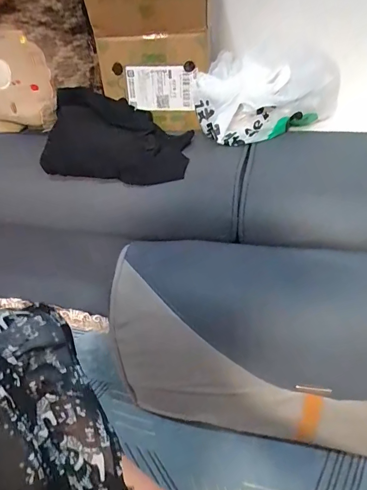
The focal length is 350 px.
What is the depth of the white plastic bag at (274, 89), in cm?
63.4
